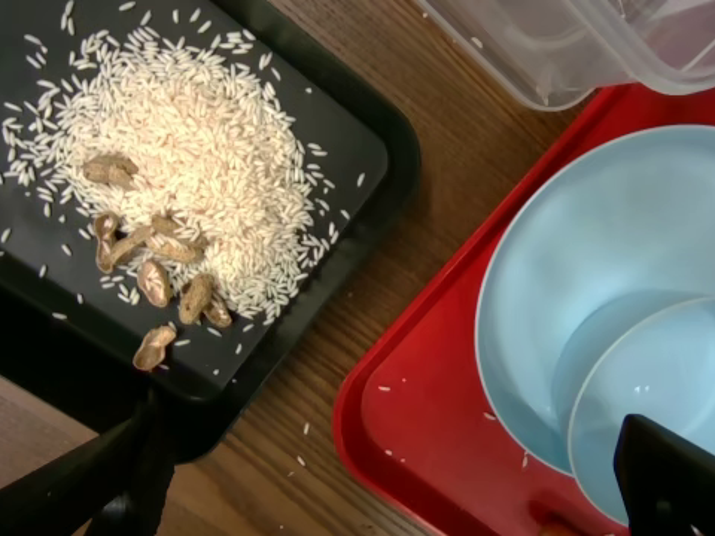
the surface at (x=288, y=43) depth from viewpoint: 21.0 cm
the surface at (x=562, y=448) depth estimate: 24.7 cm
the surface at (x=17, y=230) range from camera: 23.5 cm
the surface at (x=480, y=167) camera distance: 23.1 cm
camera range to the surface at (x=100, y=288): 24.1 cm
